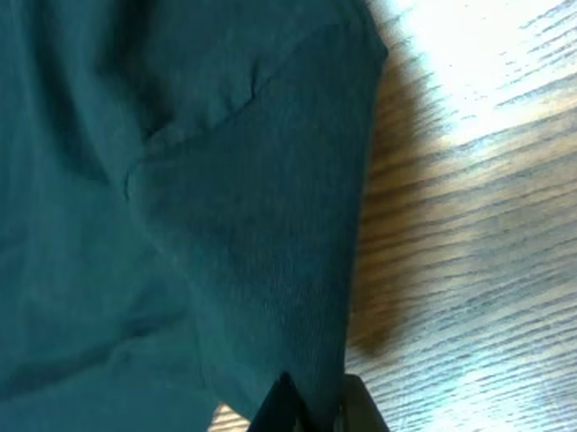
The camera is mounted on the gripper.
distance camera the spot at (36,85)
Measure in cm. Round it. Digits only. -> 26
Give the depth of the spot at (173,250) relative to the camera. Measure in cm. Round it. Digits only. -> 24
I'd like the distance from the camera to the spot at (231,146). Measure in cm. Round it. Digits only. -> 24
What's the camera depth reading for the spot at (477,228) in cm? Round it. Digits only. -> 22
